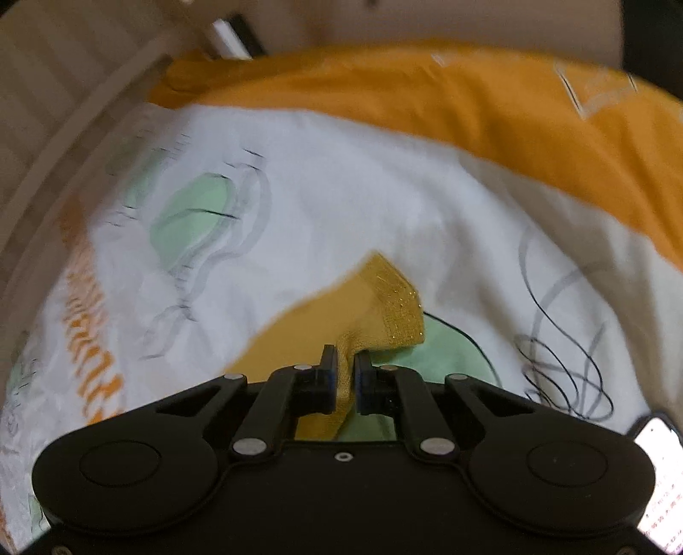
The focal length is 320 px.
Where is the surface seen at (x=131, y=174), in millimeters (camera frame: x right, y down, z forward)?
(-367, -181, 435)

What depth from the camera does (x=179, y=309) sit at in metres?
0.222

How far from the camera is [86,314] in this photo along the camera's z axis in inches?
12.16

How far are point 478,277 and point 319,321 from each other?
3.26 inches

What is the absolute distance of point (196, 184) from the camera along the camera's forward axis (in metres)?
0.280

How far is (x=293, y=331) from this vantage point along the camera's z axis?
0.169m

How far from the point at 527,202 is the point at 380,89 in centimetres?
13.4

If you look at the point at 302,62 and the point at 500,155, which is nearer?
the point at 500,155

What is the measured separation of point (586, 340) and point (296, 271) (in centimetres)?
15.8

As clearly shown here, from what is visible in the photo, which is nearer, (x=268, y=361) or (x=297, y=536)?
(x=297, y=536)

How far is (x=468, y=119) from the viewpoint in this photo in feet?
0.516

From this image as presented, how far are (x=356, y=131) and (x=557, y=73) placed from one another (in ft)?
0.518

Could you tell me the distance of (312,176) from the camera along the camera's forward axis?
8.30 inches

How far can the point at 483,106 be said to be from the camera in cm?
15.2

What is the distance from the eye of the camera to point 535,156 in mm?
134

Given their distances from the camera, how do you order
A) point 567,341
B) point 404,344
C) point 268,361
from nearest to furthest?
point 567,341
point 404,344
point 268,361

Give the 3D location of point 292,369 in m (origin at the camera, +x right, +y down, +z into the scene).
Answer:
(-0.017, 0.028, 0.096)
